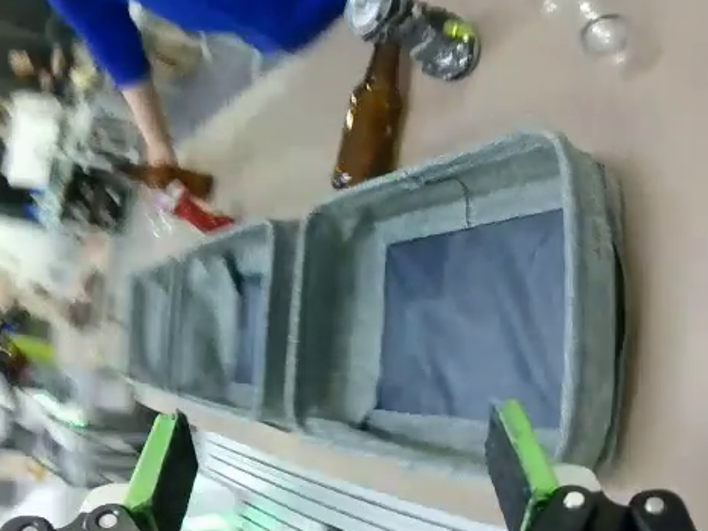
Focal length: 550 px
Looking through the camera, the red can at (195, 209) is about 804 millimetres away.
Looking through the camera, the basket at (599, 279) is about 317 millimetres away.
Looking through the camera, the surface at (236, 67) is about 3066 millimetres away.
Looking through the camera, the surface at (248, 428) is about 724 millimetres away.
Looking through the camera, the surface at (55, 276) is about 5100 millimetres away.
